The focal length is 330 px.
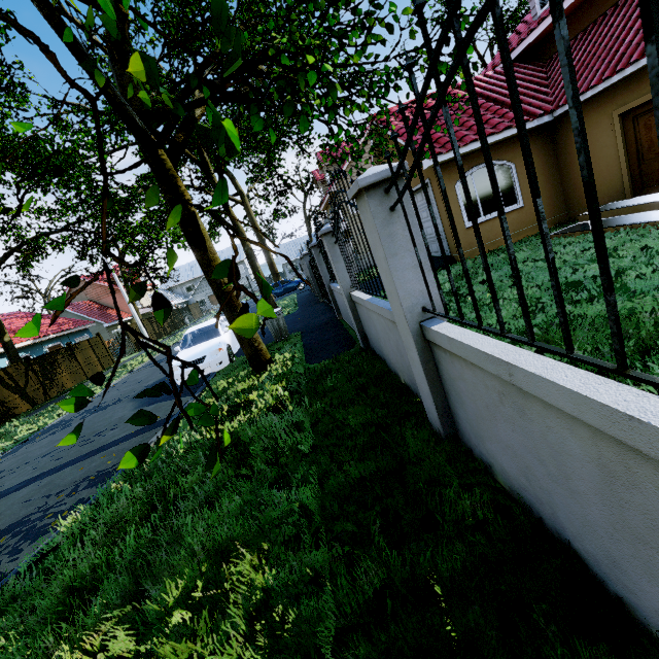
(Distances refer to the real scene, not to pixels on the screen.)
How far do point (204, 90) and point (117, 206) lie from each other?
66.8 feet

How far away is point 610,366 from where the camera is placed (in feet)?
3.94

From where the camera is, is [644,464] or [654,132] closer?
[644,464]

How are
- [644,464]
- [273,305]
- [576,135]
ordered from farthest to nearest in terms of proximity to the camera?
[273,305]
[644,464]
[576,135]

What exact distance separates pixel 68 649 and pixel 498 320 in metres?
3.75

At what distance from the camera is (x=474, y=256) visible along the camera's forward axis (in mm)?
10672

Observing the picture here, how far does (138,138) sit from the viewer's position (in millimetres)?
5180

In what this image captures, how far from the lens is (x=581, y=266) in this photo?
5.91m

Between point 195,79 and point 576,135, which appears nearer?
point 576,135

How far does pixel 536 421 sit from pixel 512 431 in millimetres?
354

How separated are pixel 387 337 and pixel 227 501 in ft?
9.19

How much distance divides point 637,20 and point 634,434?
12258 mm

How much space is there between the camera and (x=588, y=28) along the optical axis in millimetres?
10039

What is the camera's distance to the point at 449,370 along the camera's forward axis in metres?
2.71

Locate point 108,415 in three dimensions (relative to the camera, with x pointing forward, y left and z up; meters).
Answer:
(9.84, 6.59, -2.57)

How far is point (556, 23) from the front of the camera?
3.03 feet

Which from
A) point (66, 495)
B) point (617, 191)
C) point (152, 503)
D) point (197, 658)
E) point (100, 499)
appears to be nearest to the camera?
point (197, 658)

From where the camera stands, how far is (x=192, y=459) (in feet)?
15.1

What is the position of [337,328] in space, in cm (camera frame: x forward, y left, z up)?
(921, -22, 1)

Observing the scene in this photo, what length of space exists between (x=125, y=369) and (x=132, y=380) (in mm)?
5989

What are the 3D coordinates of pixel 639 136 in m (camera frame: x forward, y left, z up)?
(8.07, -7.60, 4.73)

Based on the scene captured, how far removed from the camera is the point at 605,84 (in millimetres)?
8008

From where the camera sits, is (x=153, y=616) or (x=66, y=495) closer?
(x=153, y=616)
